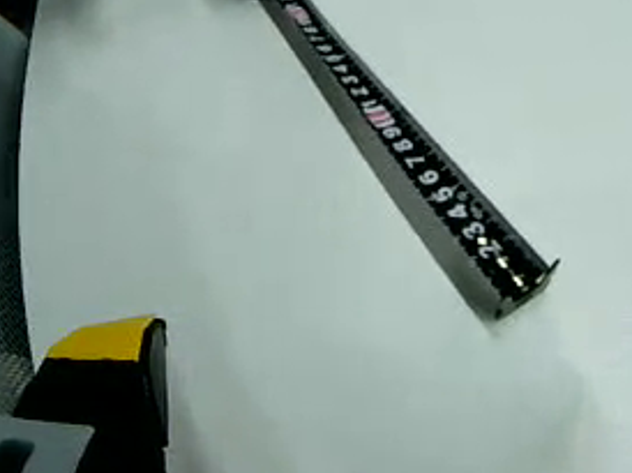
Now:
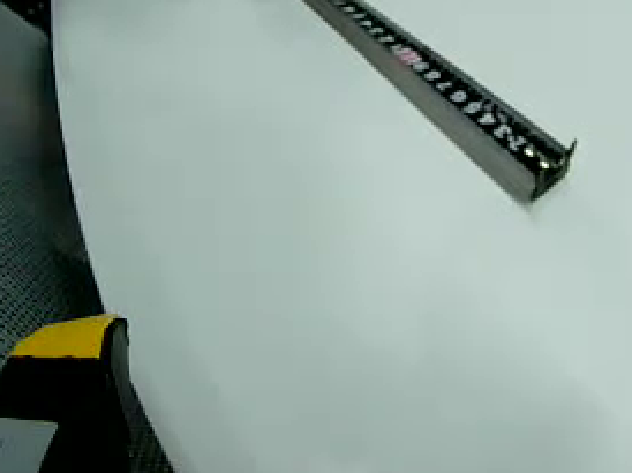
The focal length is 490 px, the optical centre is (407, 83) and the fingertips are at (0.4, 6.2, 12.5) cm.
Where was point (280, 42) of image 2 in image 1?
[243, 80]
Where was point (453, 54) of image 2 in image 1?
[431, 118]
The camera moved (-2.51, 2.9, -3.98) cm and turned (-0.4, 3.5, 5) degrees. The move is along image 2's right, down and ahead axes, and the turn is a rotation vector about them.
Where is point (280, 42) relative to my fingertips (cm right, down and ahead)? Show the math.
Same point in image 1: (243, 80)
Lens distortion: small
With the camera's turn undone = (243, 80) rotated by (0.4, -3.5, -5) degrees = (209, 92)
Shift in x = 209 - 280 = -71 px
Pixels from centre = 209 - 407 = -198 px
Depth = (focal length * move right - pixels from centre * move ahead) / shift = (490 * (-2.51) - (-198) * (-3.98)) / (-71) = (-1229.9 - 788.04) / (-71) = -2017.94 / (-71) = 28.4 cm
Right of the camera: about -7.6 cm
Down from the camera: about -2.5 cm
From the fingertips = (right, down, depth) - fingertips = (-7.6, -2.5, 28.4) - (0.4, 6.2, 12.5) = (-8.0, -8.7, 15.9) cm
If I closed now, would that point be between the fingertips? no
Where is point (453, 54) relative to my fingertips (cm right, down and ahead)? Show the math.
Same point in image 1: (431, 118)
Lens distortion: small
With the camera's turn undone = (431, 118) rotated by (0.4, -3.5, -5) degrees = (404, 114)
Shift in y = 114 - 54 = 60 px
Pixels from centre = 114 - 83 = 31 px
Depth = (focal length * move down - pixels from centre * move ahead) / shift = (490 * 2.9 - 31 * (-3.98)) / 60 = (1421 - (-123.38)) / 60 = 1544.38 / 60 = 25.7 cm
Right of the camera = (x - centre x) * depth / focal length = (453 - 407) * 25.7 / 490 = 2.4 cm
Down from the camera = (y - centre y) * depth / focal length = (54 - 83) * 25.7 / 490 = -1.5 cm
From the fingertips = (right, down, depth) - fingertips = (2.4, -1.5, 25.7) - (0.4, 6.2, 12.5) = (2.0, -7.7, 13.2) cm
If I closed now, would that point be between the fingertips? no
